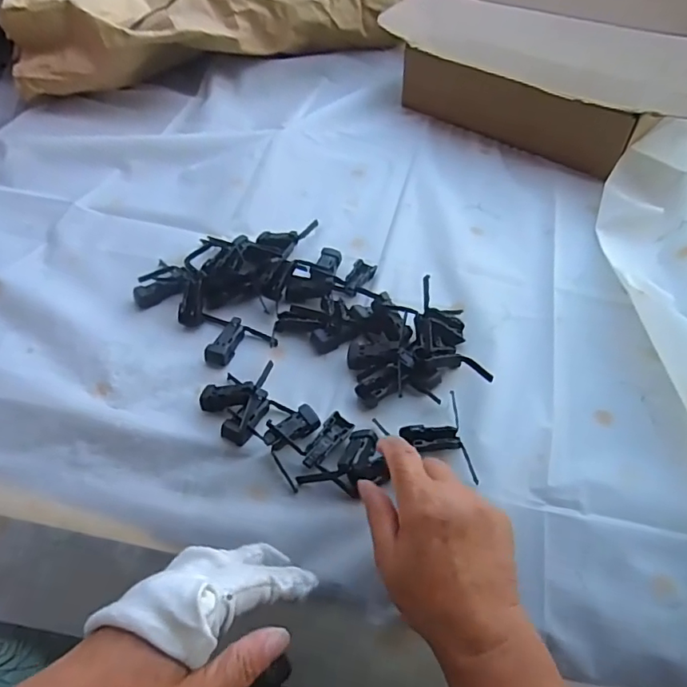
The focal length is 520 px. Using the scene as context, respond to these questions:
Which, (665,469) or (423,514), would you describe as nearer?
(423,514)

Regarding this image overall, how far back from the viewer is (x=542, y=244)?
569 millimetres

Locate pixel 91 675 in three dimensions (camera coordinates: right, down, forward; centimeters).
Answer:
(-11.2, 14.8, 22.2)

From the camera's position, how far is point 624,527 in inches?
13.78

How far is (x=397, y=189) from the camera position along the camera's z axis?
0.635 metres

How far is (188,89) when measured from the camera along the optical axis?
0.792m

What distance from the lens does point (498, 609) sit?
0.261 meters

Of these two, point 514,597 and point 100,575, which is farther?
point 100,575

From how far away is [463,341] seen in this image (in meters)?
0.470

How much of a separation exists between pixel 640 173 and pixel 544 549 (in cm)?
48.1

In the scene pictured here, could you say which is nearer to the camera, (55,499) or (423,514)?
(423,514)

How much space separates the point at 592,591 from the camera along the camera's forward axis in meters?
0.322

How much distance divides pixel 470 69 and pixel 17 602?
741mm

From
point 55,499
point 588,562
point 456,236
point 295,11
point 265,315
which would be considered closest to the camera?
point 588,562

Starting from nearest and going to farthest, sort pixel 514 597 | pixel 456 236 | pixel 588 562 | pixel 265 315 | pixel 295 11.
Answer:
1. pixel 514 597
2. pixel 588 562
3. pixel 265 315
4. pixel 456 236
5. pixel 295 11

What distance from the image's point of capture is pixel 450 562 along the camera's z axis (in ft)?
0.873

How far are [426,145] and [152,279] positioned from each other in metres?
0.396

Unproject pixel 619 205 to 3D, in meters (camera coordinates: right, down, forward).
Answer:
(0.313, -0.154, 0.592)

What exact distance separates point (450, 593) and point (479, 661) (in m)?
0.036

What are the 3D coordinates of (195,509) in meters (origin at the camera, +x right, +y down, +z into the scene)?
(-0.108, 0.122, 0.371)

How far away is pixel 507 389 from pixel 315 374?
0.544 feet

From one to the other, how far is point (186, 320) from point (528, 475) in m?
0.331

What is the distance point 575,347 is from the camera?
46.3 cm
